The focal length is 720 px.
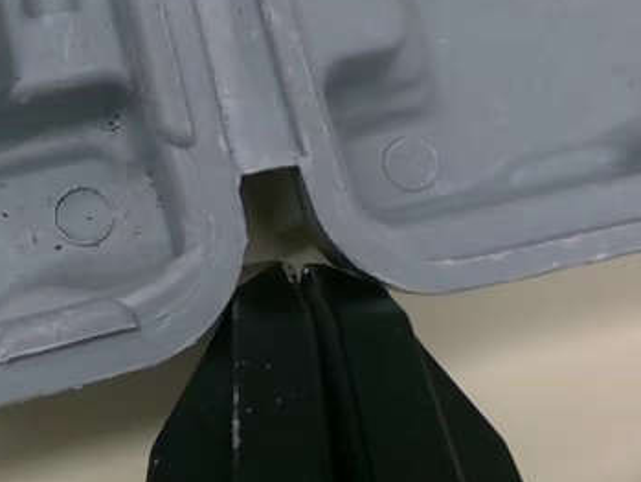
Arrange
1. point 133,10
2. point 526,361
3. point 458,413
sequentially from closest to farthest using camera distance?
1. point 458,413
2. point 133,10
3. point 526,361

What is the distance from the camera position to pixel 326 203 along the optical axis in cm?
8.7

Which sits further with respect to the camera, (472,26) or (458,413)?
(472,26)

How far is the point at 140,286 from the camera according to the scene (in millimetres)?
81

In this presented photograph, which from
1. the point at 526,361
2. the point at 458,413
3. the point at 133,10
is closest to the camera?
the point at 458,413

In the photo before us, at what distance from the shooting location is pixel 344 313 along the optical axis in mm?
77

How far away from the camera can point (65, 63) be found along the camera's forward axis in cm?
9.6

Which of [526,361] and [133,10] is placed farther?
[526,361]

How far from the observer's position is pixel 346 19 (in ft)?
0.315

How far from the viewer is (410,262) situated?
0.088 meters

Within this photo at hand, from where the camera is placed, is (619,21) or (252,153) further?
(619,21)

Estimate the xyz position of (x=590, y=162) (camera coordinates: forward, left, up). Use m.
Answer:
(0.114, -0.041, 0.012)

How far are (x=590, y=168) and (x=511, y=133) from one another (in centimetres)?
1.3

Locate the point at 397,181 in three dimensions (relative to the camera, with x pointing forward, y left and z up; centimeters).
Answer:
(10.5, -1.1, 0.9)

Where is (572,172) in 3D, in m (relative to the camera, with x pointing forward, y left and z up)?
(0.113, -0.038, 0.010)

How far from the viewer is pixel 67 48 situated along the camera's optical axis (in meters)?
0.097

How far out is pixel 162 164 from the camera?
8.9 centimetres

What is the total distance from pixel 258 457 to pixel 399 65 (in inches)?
2.52

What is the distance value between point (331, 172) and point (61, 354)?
0.125ft

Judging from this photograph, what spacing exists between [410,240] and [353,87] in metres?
0.024

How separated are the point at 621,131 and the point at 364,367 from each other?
0.235ft

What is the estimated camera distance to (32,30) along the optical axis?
3.80 inches

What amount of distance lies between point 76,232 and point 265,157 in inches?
1.25
